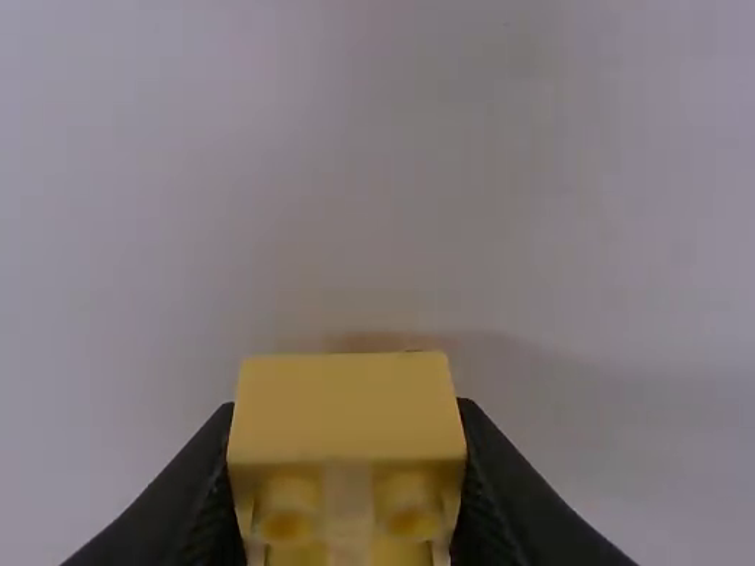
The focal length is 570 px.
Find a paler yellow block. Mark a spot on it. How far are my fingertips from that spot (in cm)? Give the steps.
Where the fingertips would meet: pixel (350, 433), depth: about 9.5 cm
Paler yellow block: pixel (347, 456), depth: about 7.7 cm
Forward = object depth - fingertip depth = 7.7 - 9.5 = -1.8 cm
Right of the fingertips: about -0.1 cm
Down from the fingertips: about -0.3 cm
Straight-line distance = sqrt(forward^2 + right^2 + down^2) = sqrt((-1.8)^2 + (-0.1)^2 + (-0.3)^2) = 1.8 cm
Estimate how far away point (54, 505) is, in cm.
12.5
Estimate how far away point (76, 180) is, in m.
0.095
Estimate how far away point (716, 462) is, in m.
0.104
